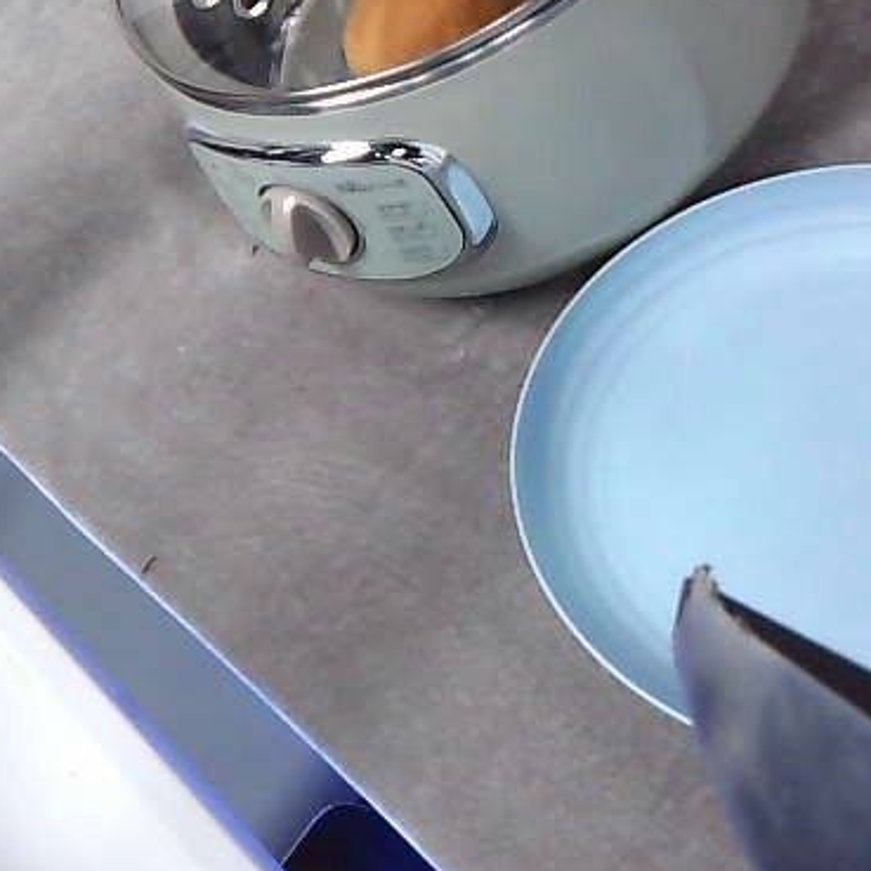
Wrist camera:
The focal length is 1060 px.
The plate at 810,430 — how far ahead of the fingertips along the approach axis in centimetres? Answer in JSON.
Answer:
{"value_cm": 20.8}
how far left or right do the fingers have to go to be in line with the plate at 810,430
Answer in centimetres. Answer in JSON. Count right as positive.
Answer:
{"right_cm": 16.5}
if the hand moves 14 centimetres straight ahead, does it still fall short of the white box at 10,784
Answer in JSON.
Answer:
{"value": true}
